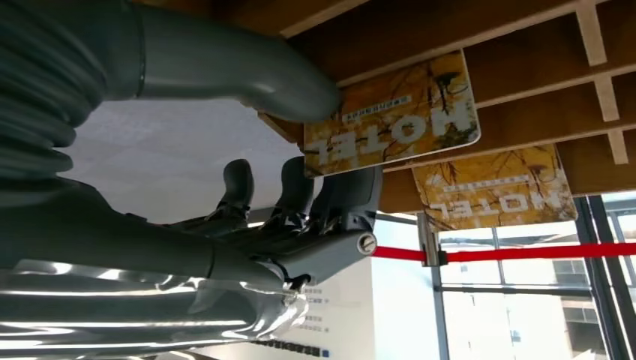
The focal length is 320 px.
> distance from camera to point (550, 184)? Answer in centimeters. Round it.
Approximately 10 cm
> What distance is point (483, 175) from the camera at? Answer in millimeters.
Approximately 110 mm
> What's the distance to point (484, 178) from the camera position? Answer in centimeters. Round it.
Approximately 11 cm
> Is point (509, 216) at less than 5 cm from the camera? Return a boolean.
False
